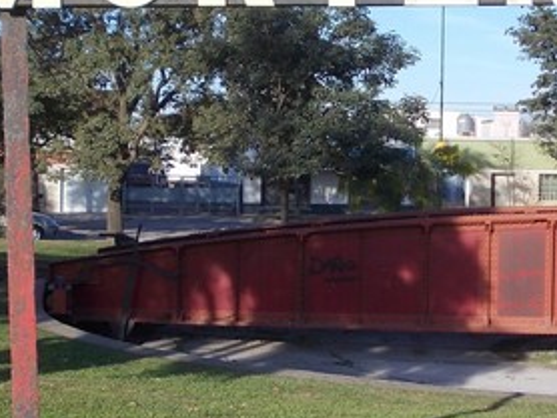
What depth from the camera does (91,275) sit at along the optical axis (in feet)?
65.4

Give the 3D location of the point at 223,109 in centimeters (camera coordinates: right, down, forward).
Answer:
(-139, -254, 3134)

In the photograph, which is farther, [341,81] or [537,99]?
[537,99]

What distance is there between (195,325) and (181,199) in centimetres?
5848

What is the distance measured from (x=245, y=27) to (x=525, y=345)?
12.5 m

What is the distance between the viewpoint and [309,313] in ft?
60.6

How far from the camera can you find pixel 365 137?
29.1 metres

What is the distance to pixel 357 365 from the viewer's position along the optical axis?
677 inches

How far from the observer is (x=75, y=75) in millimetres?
36109

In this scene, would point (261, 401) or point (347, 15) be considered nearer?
point (261, 401)

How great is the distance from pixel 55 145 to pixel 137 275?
25469mm

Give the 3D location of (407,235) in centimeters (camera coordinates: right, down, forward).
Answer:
(191, 38, 1818)

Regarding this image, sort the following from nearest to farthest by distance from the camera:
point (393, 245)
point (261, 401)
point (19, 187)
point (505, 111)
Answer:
1. point (19, 187)
2. point (261, 401)
3. point (393, 245)
4. point (505, 111)

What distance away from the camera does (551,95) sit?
4054 centimetres

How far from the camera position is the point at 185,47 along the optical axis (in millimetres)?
35089

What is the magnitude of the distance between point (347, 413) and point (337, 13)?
64.6 ft

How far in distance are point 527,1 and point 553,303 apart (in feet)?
41.7

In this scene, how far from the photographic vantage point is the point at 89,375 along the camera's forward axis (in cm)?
1309

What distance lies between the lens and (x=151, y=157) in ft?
128

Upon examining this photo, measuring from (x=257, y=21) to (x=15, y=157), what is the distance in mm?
24136

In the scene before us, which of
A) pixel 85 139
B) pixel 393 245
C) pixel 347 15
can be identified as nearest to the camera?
pixel 393 245

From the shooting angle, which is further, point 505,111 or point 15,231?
point 505,111

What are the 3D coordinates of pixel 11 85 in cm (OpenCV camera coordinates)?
(-113, -53, 527)
